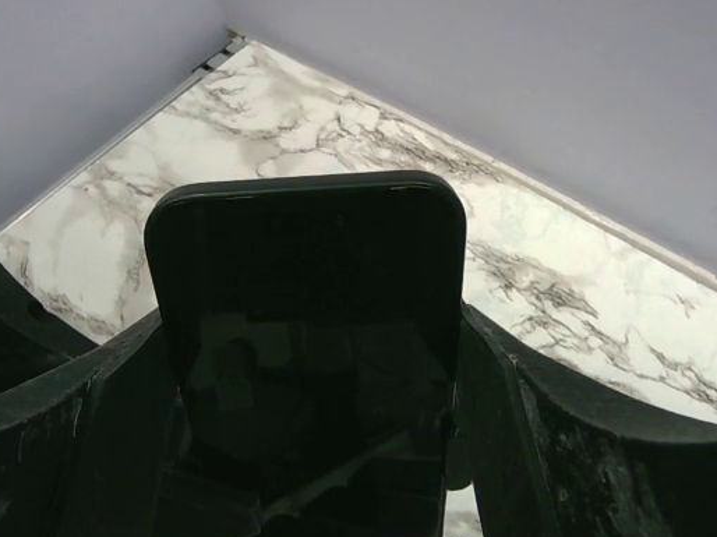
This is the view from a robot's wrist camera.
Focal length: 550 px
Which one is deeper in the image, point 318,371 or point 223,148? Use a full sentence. Comparing point 318,371 and point 223,148, the more distant object is point 223,148.
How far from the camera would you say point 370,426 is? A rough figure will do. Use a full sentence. The distance from the camera to point 370,426 comes out to 6 inches.
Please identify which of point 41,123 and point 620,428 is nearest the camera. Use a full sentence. Of point 620,428 and point 41,123, the one nearer the lens is point 620,428.
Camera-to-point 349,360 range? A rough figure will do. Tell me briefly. Point 349,360 sits 5 inches from the camera.
